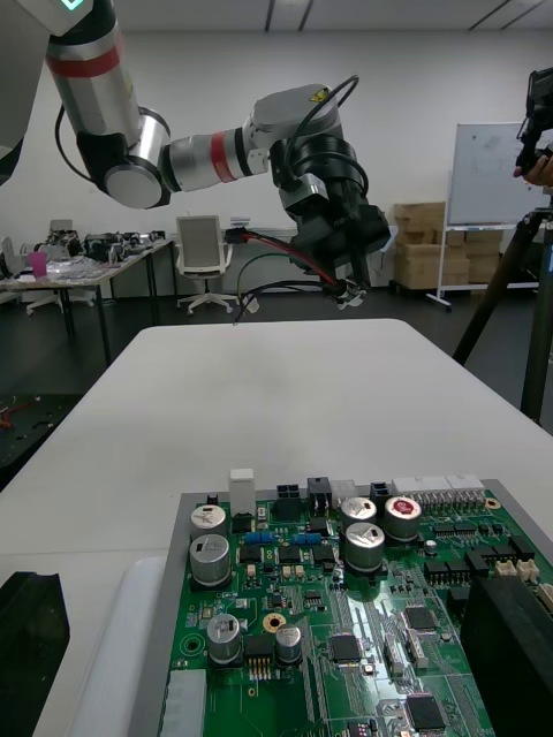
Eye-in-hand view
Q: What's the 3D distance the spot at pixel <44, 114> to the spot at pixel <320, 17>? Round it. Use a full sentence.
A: A string stretched from the spot at pixel <44, 114> to the spot at pixel <320, 17> would measure 2.9 m.
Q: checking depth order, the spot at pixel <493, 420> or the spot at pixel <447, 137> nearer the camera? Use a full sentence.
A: Of the spot at pixel <447, 137> and the spot at pixel <493, 420>, the one nearer the lens is the spot at pixel <493, 420>.
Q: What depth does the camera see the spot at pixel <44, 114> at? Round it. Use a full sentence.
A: The camera sees the spot at pixel <44, 114> at a depth of 4.5 m.
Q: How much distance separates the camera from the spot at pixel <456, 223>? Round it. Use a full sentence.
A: The z-distance from the camera to the spot at pixel <456, 223> is 4.3 m.
